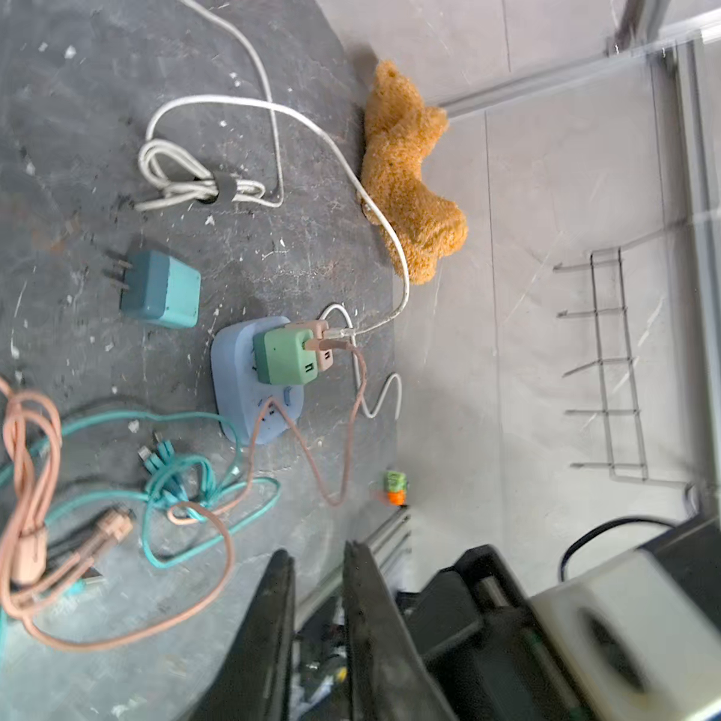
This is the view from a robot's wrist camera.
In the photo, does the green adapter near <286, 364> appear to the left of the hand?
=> yes
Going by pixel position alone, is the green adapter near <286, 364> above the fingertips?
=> yes
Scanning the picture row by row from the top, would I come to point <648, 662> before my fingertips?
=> no
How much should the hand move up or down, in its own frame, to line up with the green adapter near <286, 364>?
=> 0.069 m down
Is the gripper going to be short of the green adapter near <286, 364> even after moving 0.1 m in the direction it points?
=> yes
